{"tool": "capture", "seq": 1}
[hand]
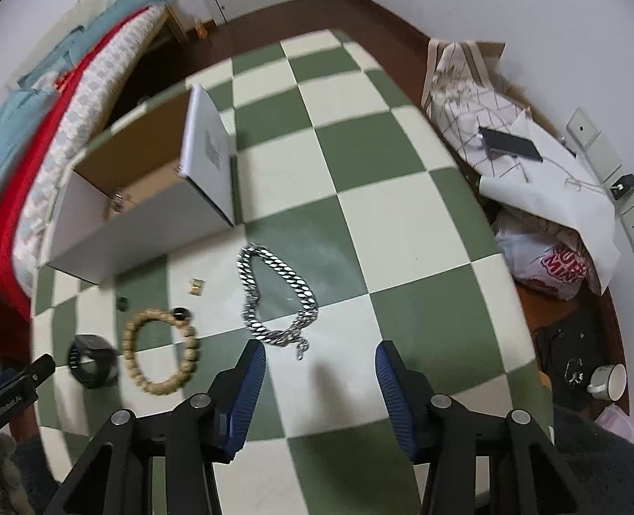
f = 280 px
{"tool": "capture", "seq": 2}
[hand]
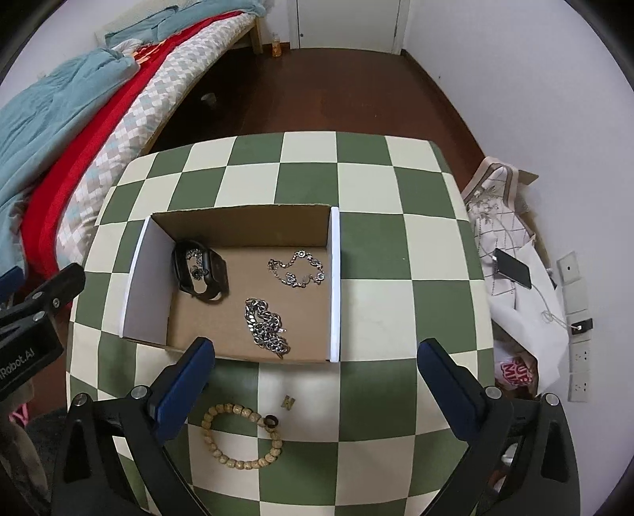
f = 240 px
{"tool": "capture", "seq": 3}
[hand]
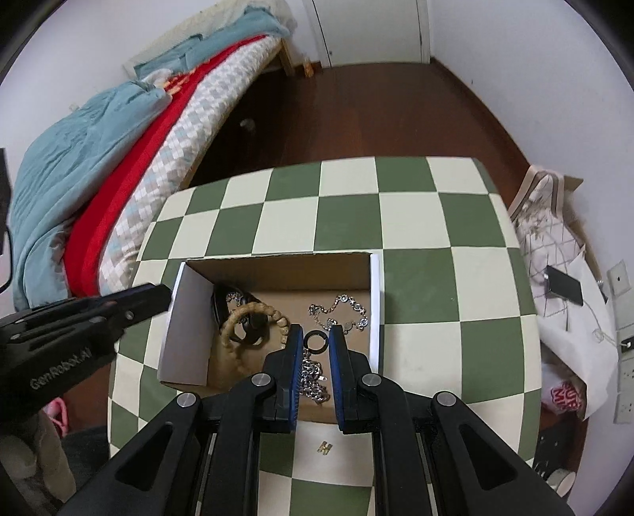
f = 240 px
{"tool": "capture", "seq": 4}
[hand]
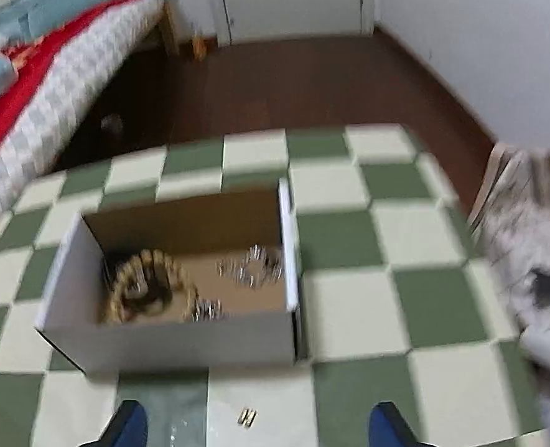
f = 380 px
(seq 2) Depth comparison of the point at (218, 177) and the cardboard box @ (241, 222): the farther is the point at (218, 177).
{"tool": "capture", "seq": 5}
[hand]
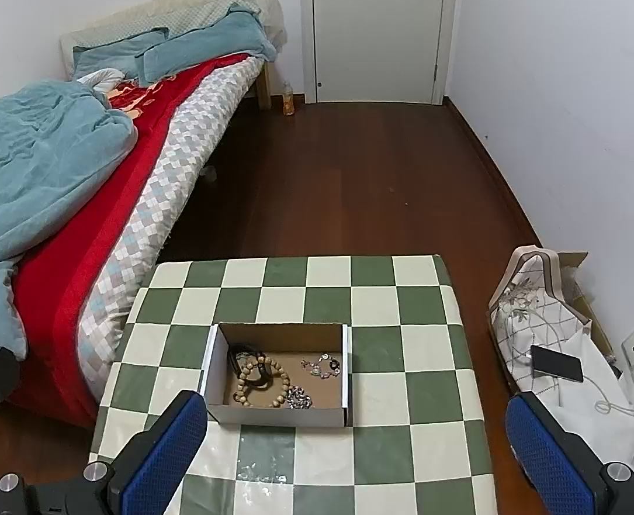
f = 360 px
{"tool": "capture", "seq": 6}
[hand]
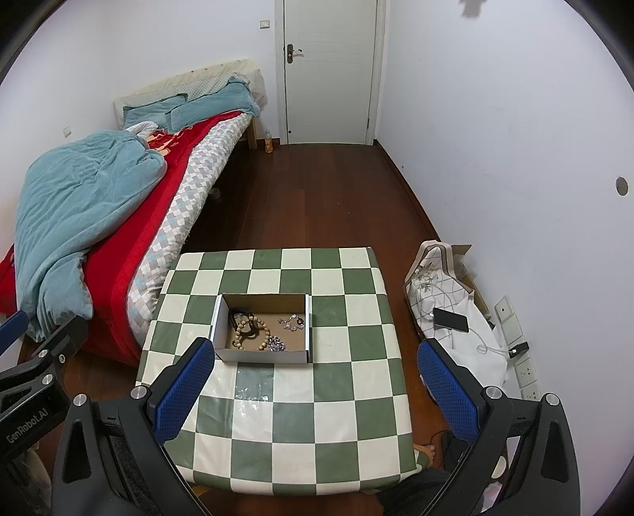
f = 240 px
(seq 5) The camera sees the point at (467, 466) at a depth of 36.8 cm.
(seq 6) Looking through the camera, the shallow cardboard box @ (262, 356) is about 41.0 cm away.
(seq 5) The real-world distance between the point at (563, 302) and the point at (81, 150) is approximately 135.8 cm.
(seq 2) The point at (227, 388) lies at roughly 20.0 cm from the camera.
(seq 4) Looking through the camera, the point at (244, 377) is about 25.5 cm away.
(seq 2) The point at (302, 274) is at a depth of 23.8 cm.
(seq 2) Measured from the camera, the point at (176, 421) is 6.5 cm away.
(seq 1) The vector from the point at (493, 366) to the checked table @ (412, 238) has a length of 10.2 cm.
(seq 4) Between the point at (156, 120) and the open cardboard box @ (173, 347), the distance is 141.5 cm.
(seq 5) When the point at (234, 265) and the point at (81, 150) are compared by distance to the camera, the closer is the point at (234, 265).
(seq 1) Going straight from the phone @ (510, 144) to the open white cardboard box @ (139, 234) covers 64.9 cm.
